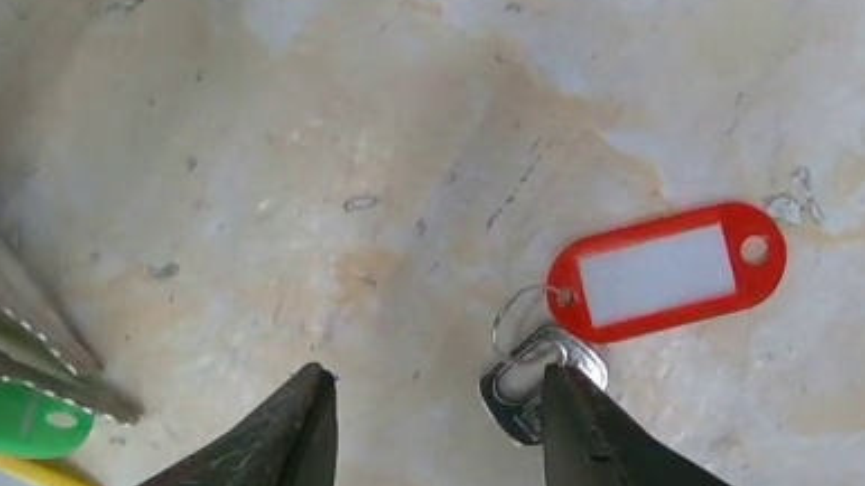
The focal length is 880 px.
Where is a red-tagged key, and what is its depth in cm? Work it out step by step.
Pixel: (693, 265)
Edge pixels: (550, 302), (785, 243)
Span in the image = √((785 - 550)² + (302 - 243)²) = 242 px
Actual span ≈ 4.9 cm
Depth = focal length · actual span / span in the image = 880 · 4.9 / 242 = 17.8 cm
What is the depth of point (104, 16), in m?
0.17
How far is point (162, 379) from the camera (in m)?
0.18
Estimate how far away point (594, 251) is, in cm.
17.7
